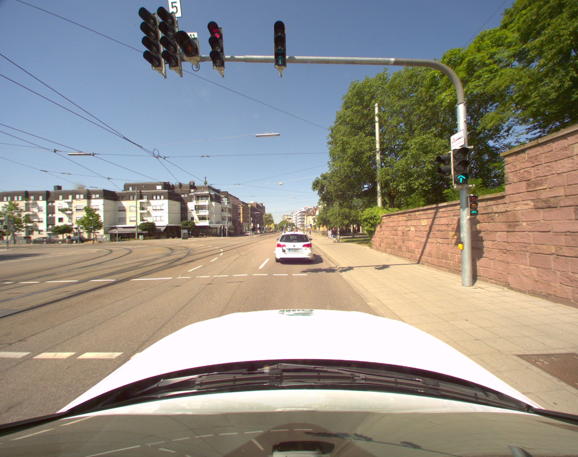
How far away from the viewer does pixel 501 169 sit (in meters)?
4.78

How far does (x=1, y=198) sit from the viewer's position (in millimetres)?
52817

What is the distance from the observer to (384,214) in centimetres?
1122

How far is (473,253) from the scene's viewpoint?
18.5 ft

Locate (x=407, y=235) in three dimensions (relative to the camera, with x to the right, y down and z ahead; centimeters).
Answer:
(480, 34, 909)

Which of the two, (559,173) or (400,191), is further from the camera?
(400,191)

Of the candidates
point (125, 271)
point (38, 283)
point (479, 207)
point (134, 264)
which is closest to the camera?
point (479, 207)

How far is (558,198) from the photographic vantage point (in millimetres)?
3749

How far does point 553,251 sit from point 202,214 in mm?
64056

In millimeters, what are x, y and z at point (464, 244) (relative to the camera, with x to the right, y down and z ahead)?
(4738, 483, 5966)

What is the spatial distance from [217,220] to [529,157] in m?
65.2

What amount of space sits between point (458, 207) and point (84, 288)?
36.4 feet

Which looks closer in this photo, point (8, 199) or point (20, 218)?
point (20, 218)

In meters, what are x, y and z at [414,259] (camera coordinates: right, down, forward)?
(4.79, 1.26, 8.51)

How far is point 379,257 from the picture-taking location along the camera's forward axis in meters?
9.61

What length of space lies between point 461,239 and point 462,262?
0.62 m

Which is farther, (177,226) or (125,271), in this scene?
(177,226)

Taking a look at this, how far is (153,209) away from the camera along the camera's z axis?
56173 mm

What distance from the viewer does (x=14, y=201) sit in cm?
5243

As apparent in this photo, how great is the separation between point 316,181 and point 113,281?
15212mm

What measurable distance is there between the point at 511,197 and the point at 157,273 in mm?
10784

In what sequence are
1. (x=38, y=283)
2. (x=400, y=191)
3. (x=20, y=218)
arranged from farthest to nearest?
(x=20, y=218) > (x=400, y=191) > (x=38, y=283)

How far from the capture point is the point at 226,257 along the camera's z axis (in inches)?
494
